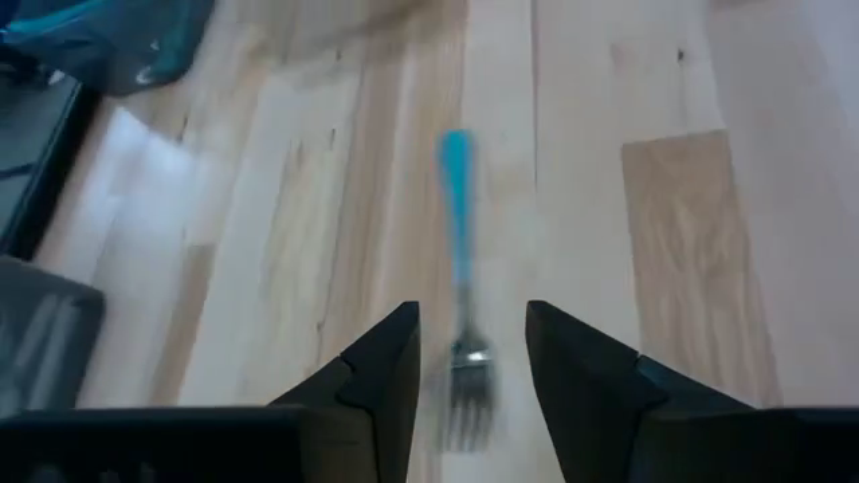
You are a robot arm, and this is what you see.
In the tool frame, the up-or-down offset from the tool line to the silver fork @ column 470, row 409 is 84 millimeters down.
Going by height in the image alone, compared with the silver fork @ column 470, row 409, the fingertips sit higher.
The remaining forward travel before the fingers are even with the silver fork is 65 millimeters.
